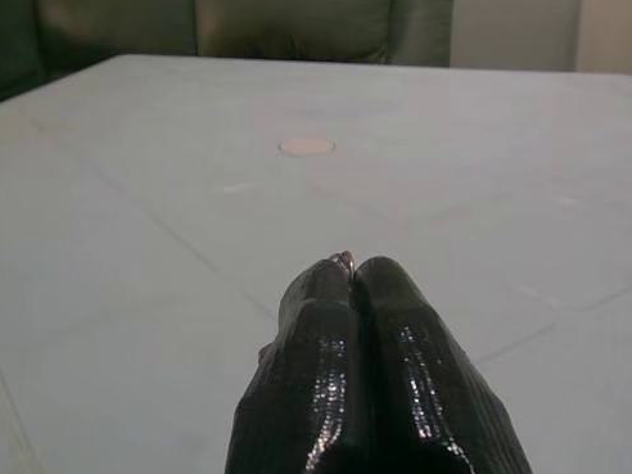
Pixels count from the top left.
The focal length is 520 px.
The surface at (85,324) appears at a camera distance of 9 inches.
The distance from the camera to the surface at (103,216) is 13 inches.
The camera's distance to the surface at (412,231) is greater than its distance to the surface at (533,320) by 3 inches.
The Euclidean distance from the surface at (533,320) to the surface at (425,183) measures 6 inches.
